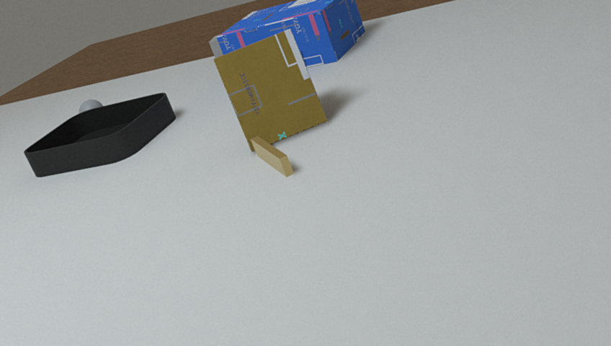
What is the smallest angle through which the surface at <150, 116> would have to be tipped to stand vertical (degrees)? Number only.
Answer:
0
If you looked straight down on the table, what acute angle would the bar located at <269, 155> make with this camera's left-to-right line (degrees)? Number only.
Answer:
68
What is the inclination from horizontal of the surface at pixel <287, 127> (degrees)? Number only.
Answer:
70
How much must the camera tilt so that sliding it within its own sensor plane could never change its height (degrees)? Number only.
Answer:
69
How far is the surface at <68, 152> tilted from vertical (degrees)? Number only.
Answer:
0
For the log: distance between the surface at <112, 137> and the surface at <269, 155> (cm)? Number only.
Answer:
29
